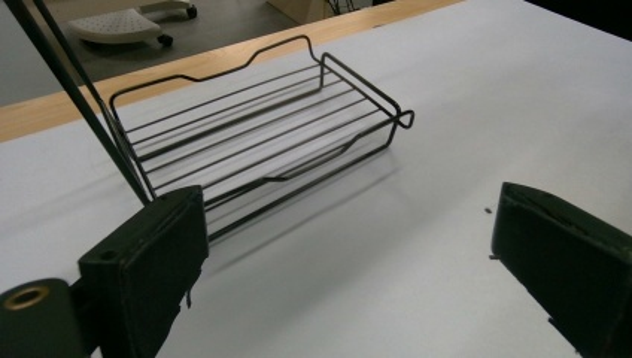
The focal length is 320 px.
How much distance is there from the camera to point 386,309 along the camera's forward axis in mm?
198

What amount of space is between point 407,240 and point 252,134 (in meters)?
0.17

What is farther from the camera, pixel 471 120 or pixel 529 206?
pixel 471 120

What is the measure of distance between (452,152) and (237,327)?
0.23m

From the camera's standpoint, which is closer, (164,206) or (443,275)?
(164,206)

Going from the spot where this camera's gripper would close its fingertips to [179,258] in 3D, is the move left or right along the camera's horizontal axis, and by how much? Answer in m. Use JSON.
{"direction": "left", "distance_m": 0.042}

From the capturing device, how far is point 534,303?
20.3cm

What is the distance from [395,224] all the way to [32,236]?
258mm

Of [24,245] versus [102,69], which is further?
[102,69]

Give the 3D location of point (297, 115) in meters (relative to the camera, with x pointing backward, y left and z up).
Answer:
(-0.322, 0.017, 0.062)

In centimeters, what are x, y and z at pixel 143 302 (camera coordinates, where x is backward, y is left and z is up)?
(-6.2, 3.3, -2.4)

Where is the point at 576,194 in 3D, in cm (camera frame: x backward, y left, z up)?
(-26.3, -21.5, -1.3)

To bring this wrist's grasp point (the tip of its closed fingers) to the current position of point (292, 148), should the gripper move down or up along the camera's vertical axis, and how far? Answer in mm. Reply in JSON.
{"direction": "up", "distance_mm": 34}

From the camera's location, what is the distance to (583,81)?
383 millimetres

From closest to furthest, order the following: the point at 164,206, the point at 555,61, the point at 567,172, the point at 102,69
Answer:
the point at 164,206 < the point at 567,172 < the point at 555,61 < the point at 102,69

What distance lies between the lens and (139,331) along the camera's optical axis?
61 mm

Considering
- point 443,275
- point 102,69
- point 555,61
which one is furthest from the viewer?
point 102,69

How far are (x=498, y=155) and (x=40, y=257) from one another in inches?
14.39

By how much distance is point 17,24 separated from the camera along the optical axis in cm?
96.6

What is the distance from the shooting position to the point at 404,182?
267 millimetres

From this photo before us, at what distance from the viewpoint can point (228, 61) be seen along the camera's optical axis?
41.5cm

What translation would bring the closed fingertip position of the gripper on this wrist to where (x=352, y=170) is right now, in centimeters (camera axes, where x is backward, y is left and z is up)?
(-16.2, -2.1, 1.3)

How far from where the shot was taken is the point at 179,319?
0.19m

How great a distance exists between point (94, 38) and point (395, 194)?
5.596 ft

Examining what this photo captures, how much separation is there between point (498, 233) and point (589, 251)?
0.98 inches

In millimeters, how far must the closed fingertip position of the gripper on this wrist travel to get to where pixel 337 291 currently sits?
113

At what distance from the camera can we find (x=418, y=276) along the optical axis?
0.21 metres
